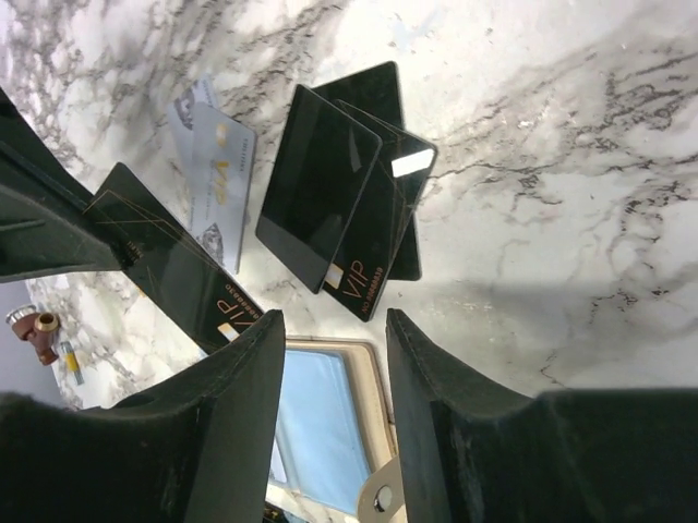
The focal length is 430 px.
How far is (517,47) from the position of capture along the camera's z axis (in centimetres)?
13.1

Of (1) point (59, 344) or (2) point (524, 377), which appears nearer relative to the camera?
(2) point (524, 377)

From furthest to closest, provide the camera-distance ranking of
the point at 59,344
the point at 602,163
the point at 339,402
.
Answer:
1. the point at 59,344
2. the point at 339,402
3. the point at 602,163

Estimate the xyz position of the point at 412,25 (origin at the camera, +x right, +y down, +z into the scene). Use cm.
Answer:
(2.2, -8.4, 15.1)

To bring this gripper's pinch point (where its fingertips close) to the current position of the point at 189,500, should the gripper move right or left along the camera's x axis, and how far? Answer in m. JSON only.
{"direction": "left", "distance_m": 0.019}

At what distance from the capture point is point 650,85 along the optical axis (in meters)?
0.11

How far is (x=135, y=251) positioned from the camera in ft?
0.56

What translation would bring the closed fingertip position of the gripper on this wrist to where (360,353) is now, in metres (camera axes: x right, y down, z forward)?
(0.010, 0.023, 0.056)

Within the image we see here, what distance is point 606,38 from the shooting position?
0.12 meters

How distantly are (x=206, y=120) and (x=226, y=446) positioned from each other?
0.675 ft

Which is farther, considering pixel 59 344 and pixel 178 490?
pixel 59 344

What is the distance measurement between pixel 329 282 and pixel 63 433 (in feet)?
0.55

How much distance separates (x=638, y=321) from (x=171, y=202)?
273 mm

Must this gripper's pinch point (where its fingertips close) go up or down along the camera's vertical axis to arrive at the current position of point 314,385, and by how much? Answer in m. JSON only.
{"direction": "down", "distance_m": 0.043}

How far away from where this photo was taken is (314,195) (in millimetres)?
200

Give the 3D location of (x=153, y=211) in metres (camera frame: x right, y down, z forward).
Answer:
(-0.076, -0.020, 0.162)

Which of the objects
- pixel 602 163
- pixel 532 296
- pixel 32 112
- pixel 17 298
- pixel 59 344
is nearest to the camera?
pixel 602 163

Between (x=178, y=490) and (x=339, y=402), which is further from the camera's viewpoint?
(x=339, y=402)

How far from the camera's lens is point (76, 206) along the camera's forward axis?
17.1cm

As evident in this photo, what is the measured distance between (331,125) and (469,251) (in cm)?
8.0

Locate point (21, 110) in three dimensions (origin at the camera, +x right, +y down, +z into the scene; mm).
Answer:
(-357, -166, 457)

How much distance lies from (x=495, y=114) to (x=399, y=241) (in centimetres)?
6.0

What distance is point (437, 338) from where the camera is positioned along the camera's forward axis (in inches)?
6.92

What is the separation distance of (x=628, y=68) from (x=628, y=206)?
0.04 meters

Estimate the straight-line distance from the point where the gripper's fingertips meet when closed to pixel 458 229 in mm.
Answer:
57

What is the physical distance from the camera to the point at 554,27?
0.404ft

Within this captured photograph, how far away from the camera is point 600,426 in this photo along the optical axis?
32 mm
